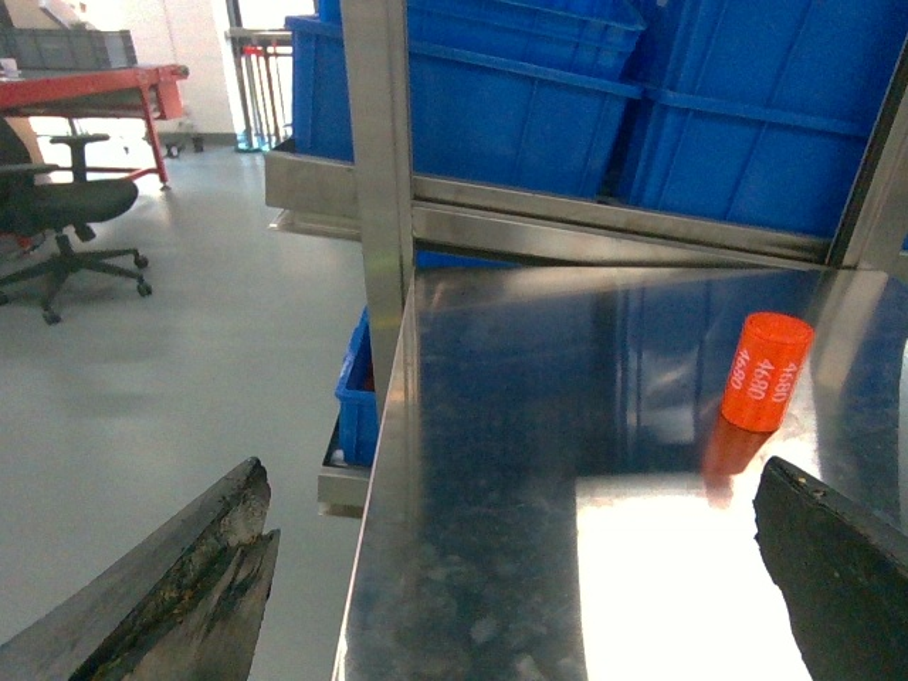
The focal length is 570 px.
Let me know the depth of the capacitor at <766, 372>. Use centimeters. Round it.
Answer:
About 42 centimeters.
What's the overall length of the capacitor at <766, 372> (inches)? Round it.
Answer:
around 4 inches
